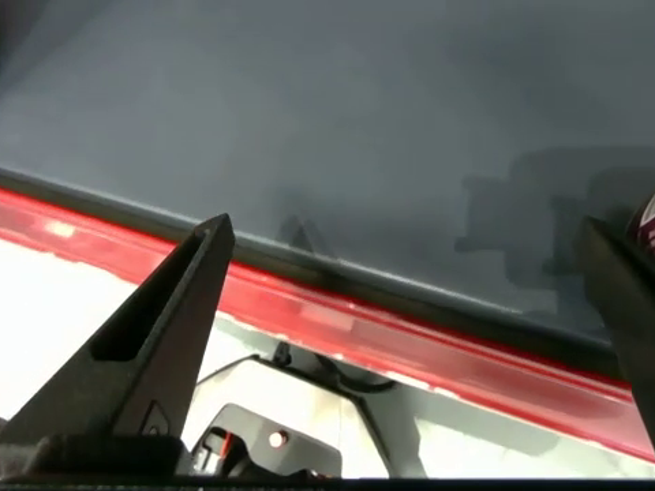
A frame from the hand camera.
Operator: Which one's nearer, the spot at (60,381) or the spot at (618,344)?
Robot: the spot at (60,381)
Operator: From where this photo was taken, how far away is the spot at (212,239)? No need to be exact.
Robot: 11 cm
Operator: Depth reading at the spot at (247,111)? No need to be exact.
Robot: 17 cm
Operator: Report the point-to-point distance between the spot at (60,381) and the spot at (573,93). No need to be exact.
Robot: 16 cm
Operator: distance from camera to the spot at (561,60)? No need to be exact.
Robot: 15 cm
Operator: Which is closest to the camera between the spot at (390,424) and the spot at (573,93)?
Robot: the spot at (573,93)
